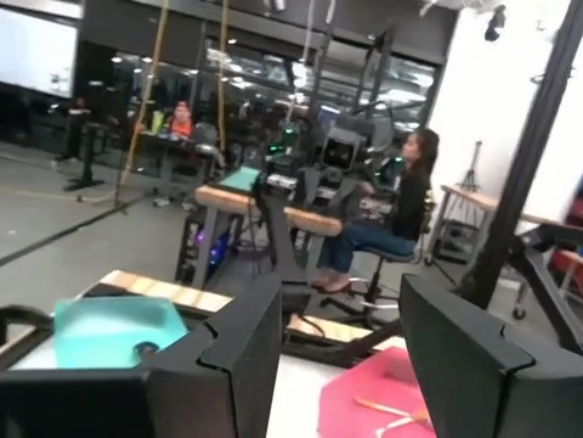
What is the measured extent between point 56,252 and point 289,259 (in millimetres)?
2414

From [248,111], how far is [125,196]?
5.415ft

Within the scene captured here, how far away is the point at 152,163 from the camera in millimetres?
4376

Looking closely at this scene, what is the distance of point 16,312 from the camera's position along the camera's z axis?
63.1cm

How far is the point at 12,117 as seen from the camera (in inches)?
178.38

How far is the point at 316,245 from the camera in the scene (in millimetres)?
2027

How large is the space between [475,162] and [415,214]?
112.06 inches

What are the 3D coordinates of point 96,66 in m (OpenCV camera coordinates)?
(-2.160, -1.691, 4.425)

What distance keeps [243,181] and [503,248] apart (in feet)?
5.867

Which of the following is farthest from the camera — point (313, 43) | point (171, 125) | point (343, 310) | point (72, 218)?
point (313, 43)

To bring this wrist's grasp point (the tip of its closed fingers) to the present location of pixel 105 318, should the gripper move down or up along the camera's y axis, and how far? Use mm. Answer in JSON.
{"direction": "down", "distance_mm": 155}

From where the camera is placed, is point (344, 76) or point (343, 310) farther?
point (344, 76)

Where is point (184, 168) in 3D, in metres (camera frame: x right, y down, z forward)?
(-1.104, -0.519, 4.098)

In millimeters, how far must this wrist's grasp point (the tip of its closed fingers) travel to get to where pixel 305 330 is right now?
751

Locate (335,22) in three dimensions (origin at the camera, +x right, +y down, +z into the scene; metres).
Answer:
(0.514, -2.268, 4.535)

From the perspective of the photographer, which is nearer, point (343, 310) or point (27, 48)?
point (343, 310)

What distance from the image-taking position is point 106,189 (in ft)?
13.448

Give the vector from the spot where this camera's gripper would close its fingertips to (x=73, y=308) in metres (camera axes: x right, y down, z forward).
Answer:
(-0.372, 0.127, 0.544)

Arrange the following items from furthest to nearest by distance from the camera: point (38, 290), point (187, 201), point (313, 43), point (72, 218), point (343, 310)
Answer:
point (313, 43)
point (187, 201)
point (72, 218)
point (343, 310)
point (38, 290)

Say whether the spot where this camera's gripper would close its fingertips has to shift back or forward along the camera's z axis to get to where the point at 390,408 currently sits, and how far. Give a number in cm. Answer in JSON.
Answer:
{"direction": "forward", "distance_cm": 55.1}

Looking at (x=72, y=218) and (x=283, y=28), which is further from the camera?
(x=283, y=28)

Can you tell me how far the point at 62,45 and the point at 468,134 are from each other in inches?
186.64

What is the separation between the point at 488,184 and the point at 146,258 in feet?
13.037

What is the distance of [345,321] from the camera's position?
8.333 feet

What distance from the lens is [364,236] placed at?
7.851 ft

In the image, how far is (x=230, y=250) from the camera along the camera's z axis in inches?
113.22

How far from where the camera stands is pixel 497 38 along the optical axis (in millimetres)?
4320
